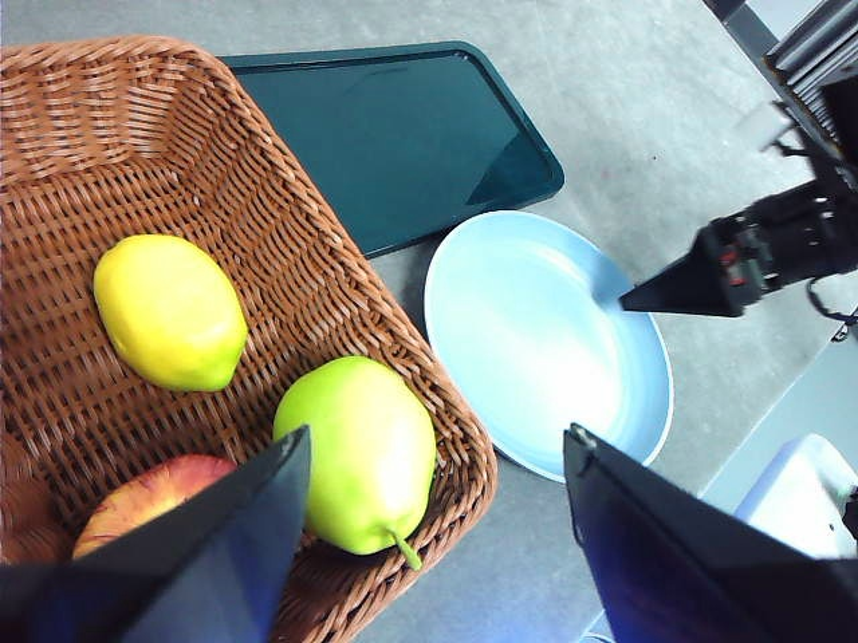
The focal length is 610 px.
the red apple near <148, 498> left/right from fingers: Left by 10.3 centimetres
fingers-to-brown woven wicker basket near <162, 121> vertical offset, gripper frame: Up by 5.7 centimetres
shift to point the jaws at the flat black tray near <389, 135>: Left by 3.8 centimetres and up by 4.3 centimetres
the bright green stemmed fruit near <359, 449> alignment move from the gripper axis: Left by 3.3 centimetres and down by 6.4 centimetres
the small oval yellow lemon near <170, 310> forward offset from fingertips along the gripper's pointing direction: 13.6 centimetres
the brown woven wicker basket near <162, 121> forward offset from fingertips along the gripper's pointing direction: 25.0 centimetres
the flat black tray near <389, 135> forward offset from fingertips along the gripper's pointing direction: 36.2 centimetres
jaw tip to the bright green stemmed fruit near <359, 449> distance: 13.0 centimetres
